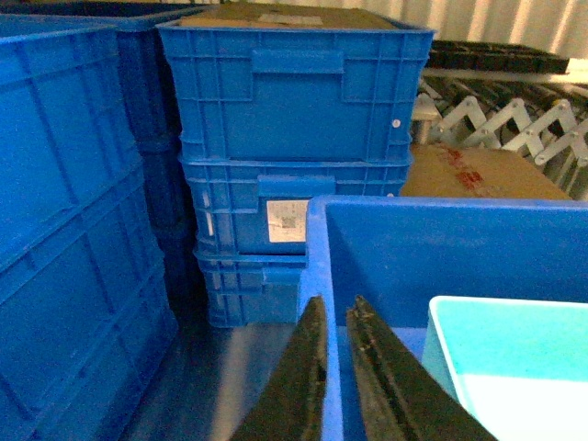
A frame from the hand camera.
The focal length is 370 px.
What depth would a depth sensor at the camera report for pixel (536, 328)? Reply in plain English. The camera is 35.5 cm from pixel (536, 328).
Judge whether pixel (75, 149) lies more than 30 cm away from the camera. yes
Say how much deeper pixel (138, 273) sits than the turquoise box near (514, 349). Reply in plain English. Approximately 12.8 cm.
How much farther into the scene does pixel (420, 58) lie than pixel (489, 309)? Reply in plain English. The gap is 9.3 cm.
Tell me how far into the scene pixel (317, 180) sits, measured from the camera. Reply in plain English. 50.1 cm.
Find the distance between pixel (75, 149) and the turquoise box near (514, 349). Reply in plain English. Close to 49.2 cm.
